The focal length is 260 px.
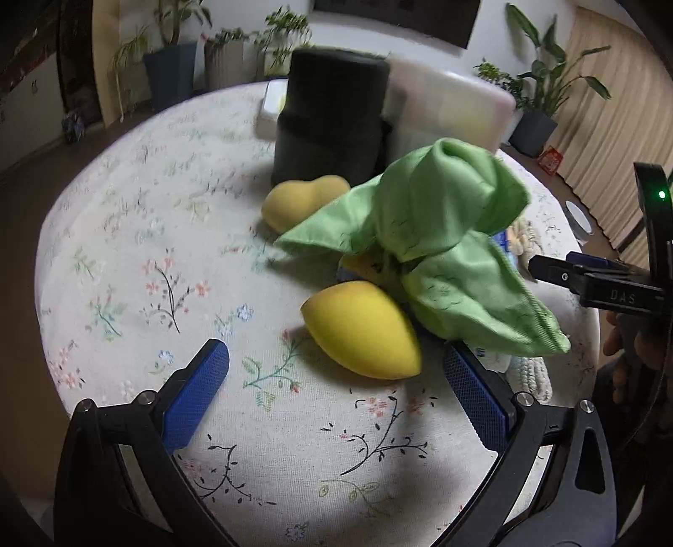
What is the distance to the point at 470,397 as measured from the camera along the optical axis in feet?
0.259

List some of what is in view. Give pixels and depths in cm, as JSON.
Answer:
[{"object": "crumpled green cloth", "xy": [438, 248], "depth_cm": 9.3}, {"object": "yellow egg-shaped sponge", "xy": [362, 330], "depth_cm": 10.0}, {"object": "black cylinder", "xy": [332, 118], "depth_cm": 14.3}]

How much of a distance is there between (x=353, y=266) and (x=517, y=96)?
269.3 centimetres

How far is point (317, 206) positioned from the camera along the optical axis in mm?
150

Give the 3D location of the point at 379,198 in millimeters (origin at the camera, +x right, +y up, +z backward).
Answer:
(20, 31, -111)

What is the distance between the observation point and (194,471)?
78 millimetres

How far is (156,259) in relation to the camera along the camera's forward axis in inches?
5.62

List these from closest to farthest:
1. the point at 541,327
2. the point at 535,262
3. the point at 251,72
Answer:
the point at 541,327 → the point at 535,262 → the point at 251,72

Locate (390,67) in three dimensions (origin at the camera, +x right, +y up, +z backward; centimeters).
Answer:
(3.7, 13.3, -13.1)

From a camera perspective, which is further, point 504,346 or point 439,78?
point 439,78

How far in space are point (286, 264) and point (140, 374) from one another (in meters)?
0.110

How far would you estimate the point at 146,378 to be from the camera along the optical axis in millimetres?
99

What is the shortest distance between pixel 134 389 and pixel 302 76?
202mm

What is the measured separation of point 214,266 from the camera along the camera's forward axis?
14.8 cm

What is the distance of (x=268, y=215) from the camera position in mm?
157

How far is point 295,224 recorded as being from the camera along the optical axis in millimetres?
153

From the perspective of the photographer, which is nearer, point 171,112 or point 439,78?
point 439,78

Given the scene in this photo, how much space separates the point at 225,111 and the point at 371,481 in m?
0.424
